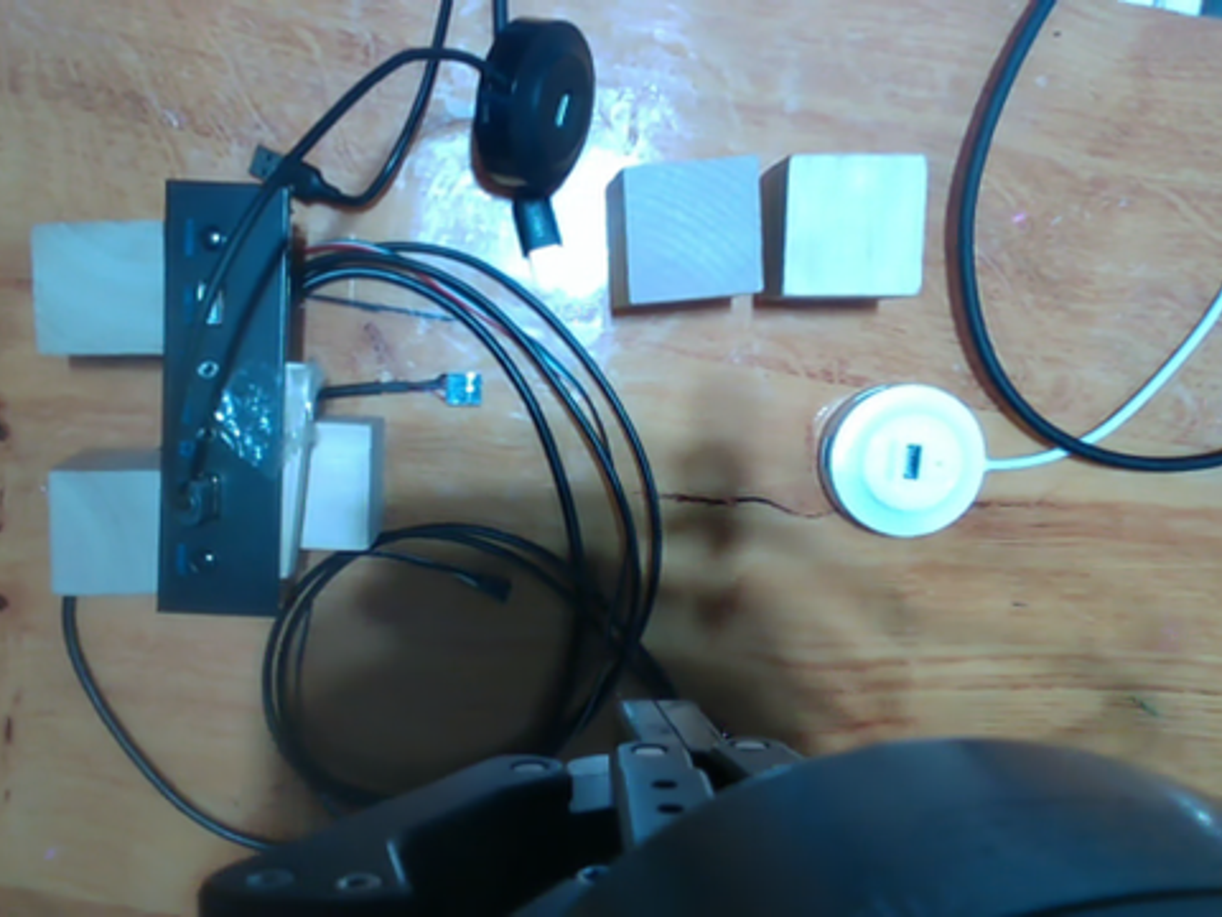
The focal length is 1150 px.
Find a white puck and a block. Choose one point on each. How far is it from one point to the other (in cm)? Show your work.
White puck: at (899, 447), depth ≈ 44.8 cm
Block: at (843, 202), depth ≈ 41.3 cm
Offset across the image ≈ 9.3 cm
Depth offset = 44.8 − 41.3 = 3.5 cm
Total distance = √(offset across the image² + depth offset²) = √(9.3² + 3.5²) = 9.9 cm
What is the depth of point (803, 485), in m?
0.473
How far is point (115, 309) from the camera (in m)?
0.421
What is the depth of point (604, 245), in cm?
46.5
